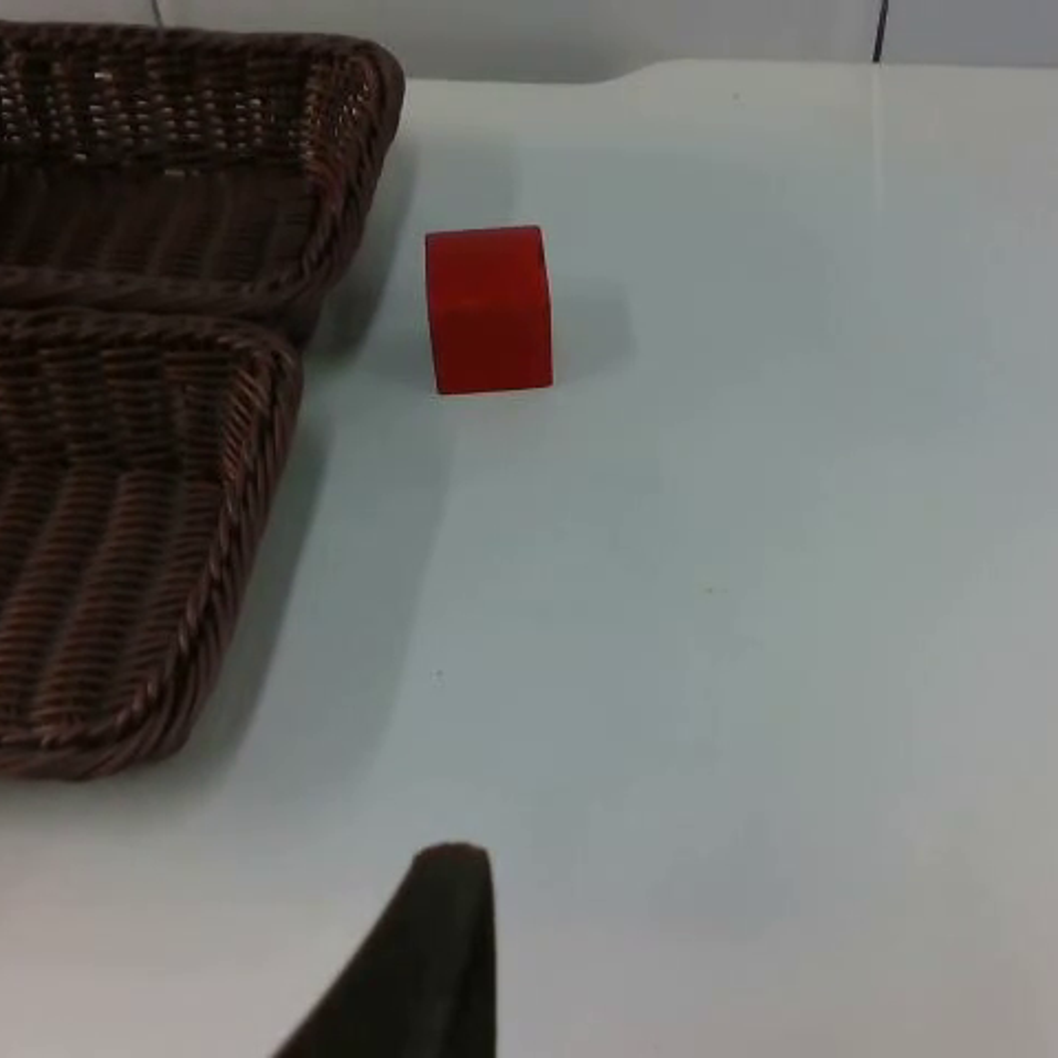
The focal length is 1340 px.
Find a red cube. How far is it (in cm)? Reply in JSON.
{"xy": [488, 309], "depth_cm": 54.0}
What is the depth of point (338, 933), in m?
0.417
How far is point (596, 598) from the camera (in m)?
0.500
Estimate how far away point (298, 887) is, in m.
0.428
